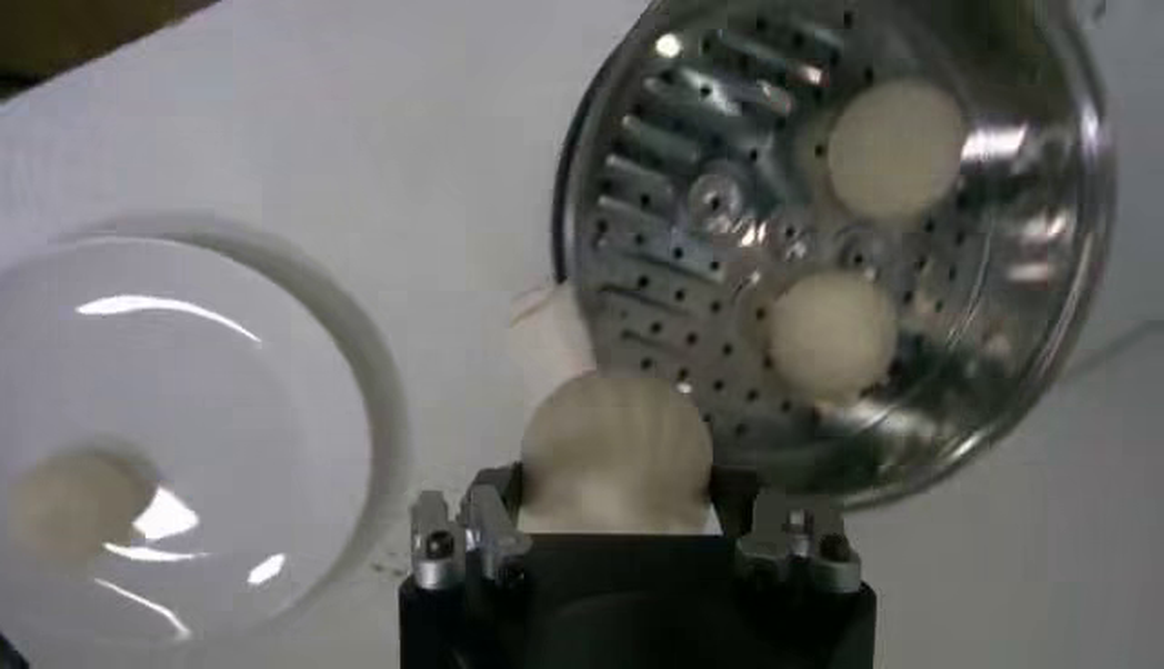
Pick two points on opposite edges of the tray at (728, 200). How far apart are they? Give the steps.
Real size ≈ 30.4 cm
Opposite edges: (553, 256), (1106, 256)
Size in pixels = 1106 − 553 = 553 px
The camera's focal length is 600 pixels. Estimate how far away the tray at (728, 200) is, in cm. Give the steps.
Distance = focal length × real size ÷ size in pixels = 600 × 30.4 ÷ 553 = 33.0 cm
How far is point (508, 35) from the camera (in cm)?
46.2
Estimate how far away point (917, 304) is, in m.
0.392
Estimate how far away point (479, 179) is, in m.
0.475
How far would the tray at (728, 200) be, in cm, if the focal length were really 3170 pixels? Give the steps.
Distance = focal length × real size ÷ size in pixels = 3170 × 30.4 ÷ 553 = 174.3 cm
